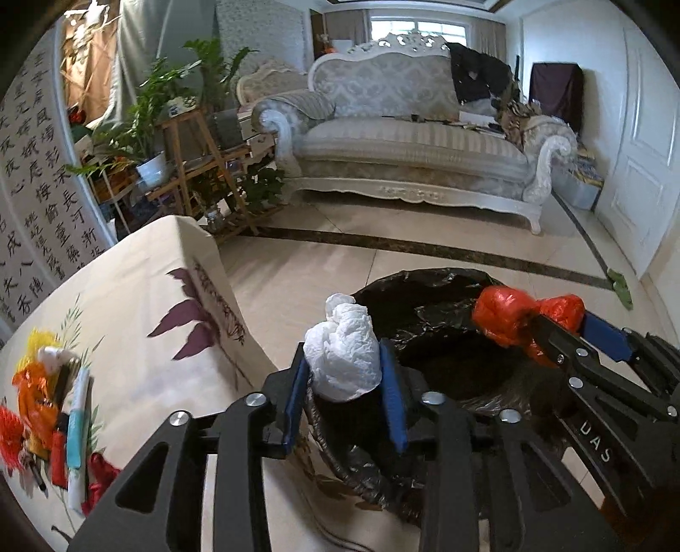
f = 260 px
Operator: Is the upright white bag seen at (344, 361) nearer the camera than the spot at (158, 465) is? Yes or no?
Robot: No
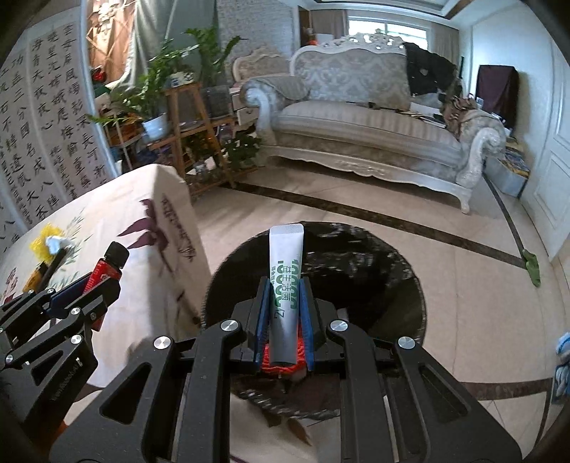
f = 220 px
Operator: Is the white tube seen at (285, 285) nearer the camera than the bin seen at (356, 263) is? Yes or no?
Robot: Yes
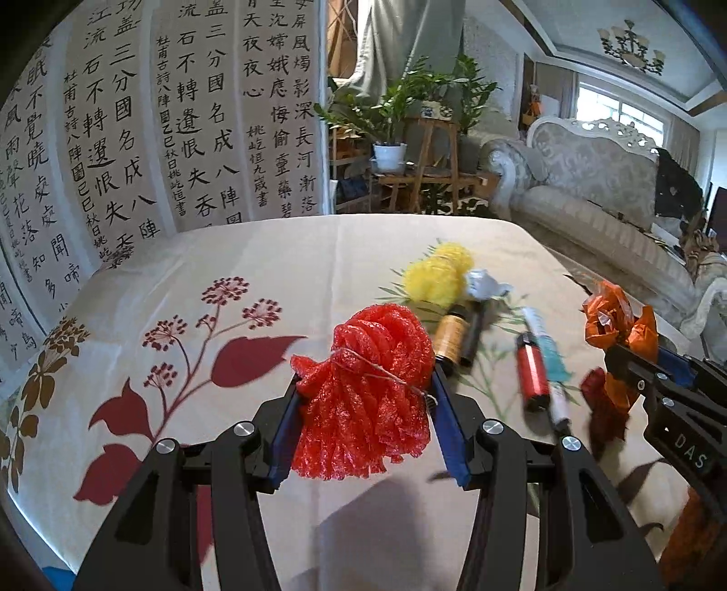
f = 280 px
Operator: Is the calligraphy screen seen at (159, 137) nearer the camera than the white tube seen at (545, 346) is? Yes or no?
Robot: No
